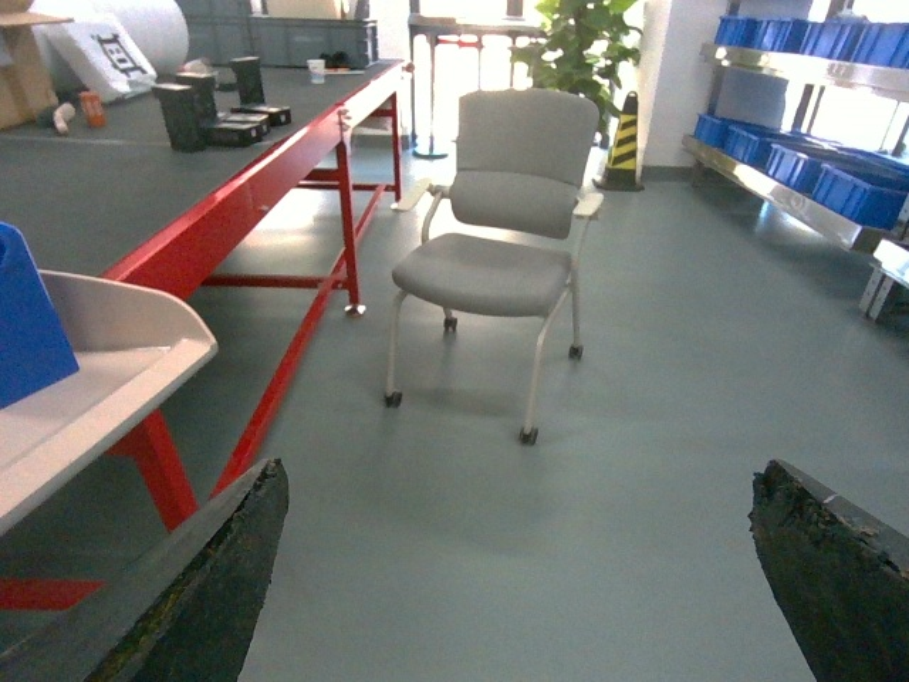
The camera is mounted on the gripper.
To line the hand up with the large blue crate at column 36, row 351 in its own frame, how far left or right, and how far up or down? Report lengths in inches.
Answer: 9.2 inches left / 2.9 inches down
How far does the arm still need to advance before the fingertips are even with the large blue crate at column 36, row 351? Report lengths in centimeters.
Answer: Around 17.2 centimeters
